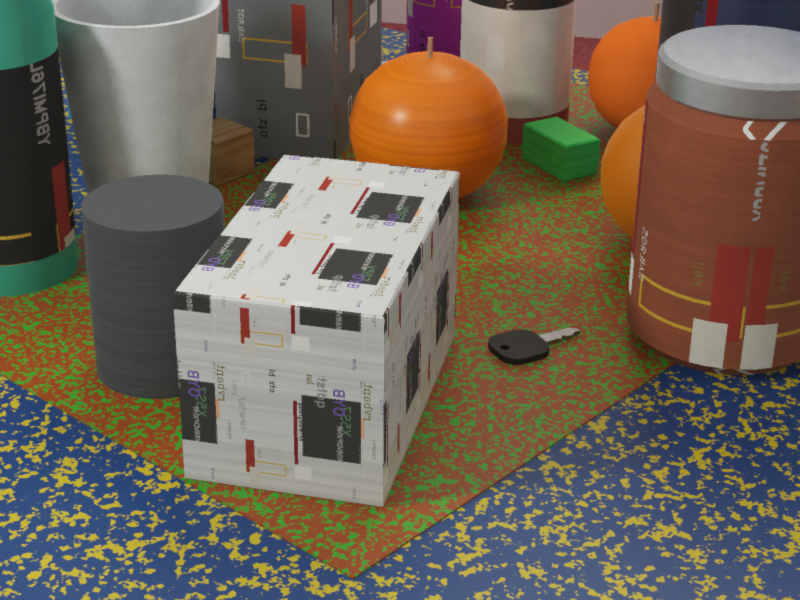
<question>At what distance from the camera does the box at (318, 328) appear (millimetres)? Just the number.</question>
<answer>505</answer>
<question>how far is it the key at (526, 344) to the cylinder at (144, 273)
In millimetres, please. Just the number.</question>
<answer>162</answer>
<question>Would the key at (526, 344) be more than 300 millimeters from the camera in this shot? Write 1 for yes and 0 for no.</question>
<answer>1</answer>
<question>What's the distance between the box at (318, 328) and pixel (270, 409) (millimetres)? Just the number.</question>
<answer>38</answer>
